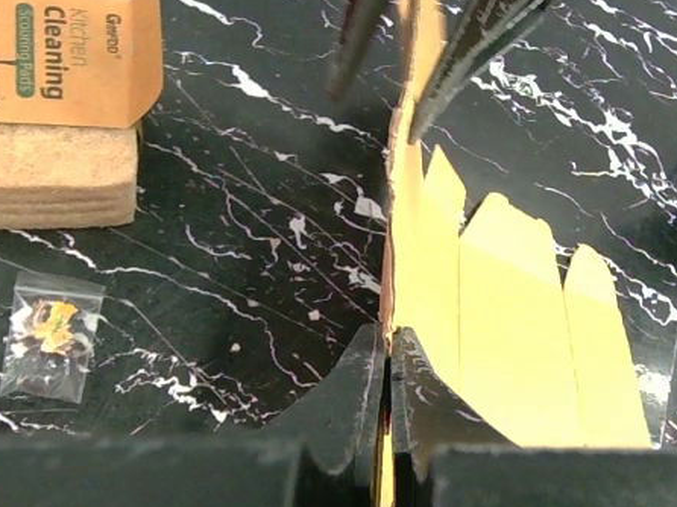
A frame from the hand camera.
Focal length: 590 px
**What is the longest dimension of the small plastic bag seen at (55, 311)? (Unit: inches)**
Approx. 2.4 inches

